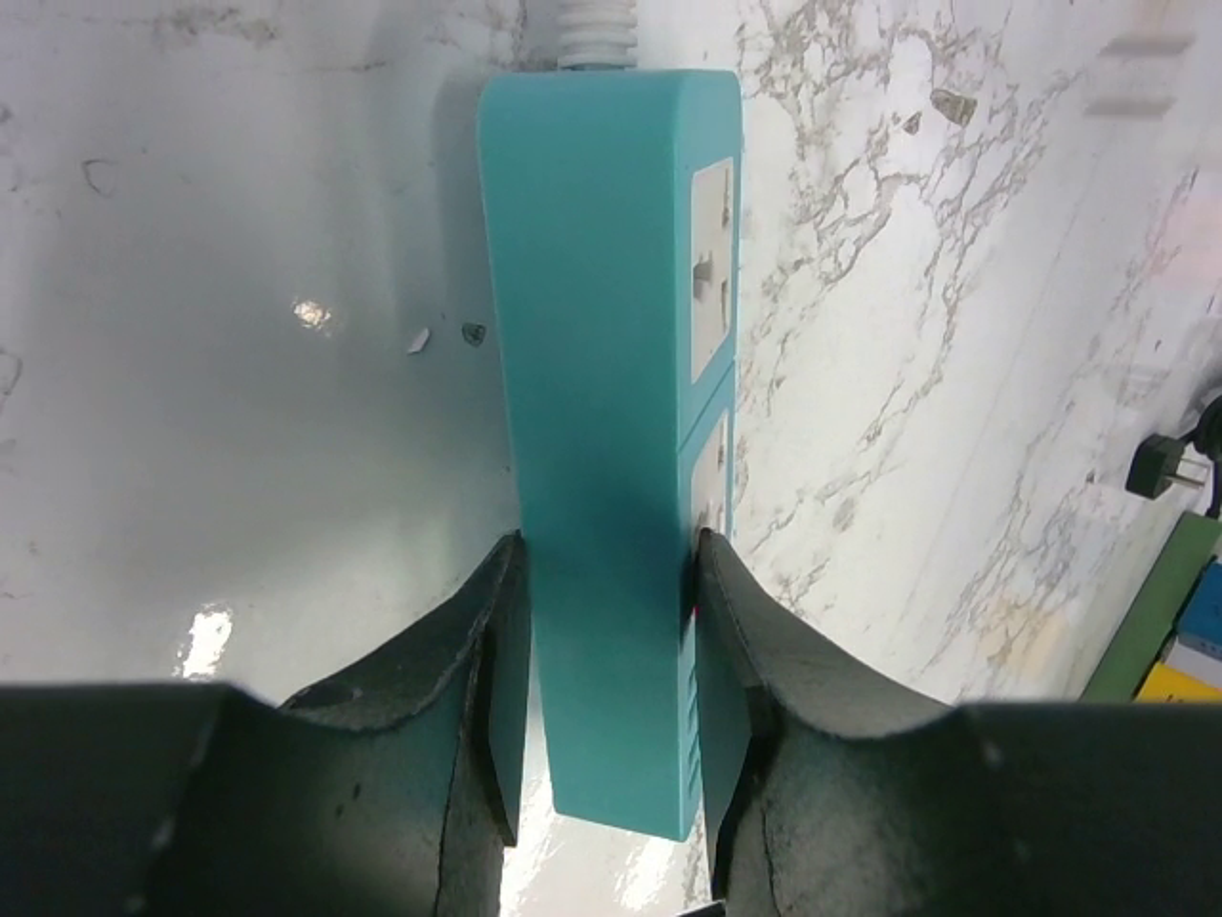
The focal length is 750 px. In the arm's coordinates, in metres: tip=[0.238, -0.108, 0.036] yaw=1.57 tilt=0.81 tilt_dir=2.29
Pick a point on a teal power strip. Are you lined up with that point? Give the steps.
Teal power strip: pixel (608, 167)
Where the gripper would land if lowered straight down: (613, 554)
Error right in the picture ≈ -0.012 m
Error up in the picture ≈ 0.072 m
Picture right, in the arm's axes = (cos(yaw), sin(yaw)) = (cos(1.57), sin(1.57)) = (0.001, 1.000)
Picture up, in the arm's axes = (-sin(yaw), cos(yaw)) = (-1.000, 0.001)
Move = error right × picture right + error up × picture up = -0.012 × (0.001, 1.000) + 0.072 × (-1.000, 0.001) = (-0.072, -0.012) m
Target = tip + move = (0.238, -0.108) + (-0.072, -0.012) = (0.166, -0.120) m
Length of the move = √((-0.072)² + (-0.012)²) = 0.073 m
Lined up (within 0.02 m)? 0.073 ≥ 0.02, so no
